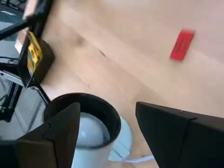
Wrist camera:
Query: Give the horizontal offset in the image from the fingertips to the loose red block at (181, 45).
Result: Right 0.132 meters
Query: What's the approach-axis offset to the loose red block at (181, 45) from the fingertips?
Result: 0.160 meters
